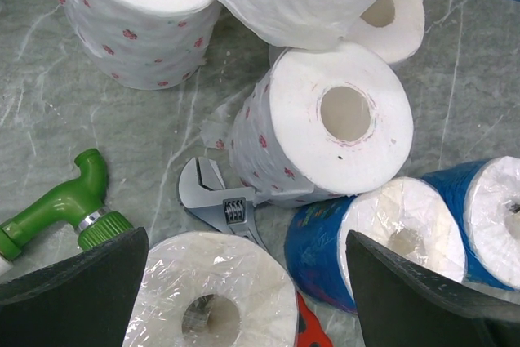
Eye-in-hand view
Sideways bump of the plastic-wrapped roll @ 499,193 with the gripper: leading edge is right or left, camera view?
Right
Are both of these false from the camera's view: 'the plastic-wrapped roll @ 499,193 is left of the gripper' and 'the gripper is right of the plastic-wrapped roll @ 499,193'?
Yes
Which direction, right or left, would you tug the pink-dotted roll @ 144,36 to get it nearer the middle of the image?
Right
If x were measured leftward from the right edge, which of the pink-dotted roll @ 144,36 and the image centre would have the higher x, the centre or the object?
The object
